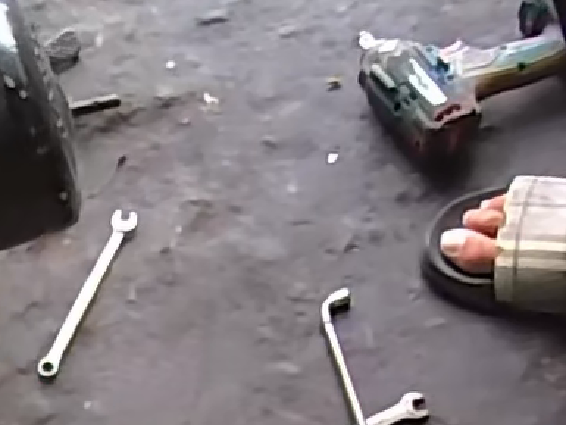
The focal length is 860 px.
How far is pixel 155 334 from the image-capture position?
2.272 feet

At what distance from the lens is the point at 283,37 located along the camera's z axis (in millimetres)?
854

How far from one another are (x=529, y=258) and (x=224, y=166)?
0.908 feet

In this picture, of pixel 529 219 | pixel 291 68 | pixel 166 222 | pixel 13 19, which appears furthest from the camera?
pixel 291 68

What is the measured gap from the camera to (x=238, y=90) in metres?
0.824

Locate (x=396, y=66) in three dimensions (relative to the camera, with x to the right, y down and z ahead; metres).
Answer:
(0.097, -0.125, 0.748)

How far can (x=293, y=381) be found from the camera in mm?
673

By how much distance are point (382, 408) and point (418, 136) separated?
0.758 feet

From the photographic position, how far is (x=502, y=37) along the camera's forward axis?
84.4 centimetres

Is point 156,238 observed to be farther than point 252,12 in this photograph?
No

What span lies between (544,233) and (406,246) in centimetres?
11.7

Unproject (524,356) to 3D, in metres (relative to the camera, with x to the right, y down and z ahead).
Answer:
(0.190, 0.114, 0.684)

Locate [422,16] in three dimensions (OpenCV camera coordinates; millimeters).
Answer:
(137, -193, 863)

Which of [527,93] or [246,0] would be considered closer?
[527,93]

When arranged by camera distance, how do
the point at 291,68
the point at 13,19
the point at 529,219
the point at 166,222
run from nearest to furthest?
the point at 13,19 < the point at 529,219 < the point at 166,222 < the point at 291,68

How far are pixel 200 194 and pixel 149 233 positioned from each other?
0.059 m

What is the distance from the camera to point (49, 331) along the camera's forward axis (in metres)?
0.699

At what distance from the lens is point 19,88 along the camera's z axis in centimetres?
37.5

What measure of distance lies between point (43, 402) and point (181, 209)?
20.4 centimetres

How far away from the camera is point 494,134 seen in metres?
0.787

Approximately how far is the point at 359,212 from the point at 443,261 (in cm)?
9.0

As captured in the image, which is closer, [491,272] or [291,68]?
[491,272]

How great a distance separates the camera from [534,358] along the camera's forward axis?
68.3cm
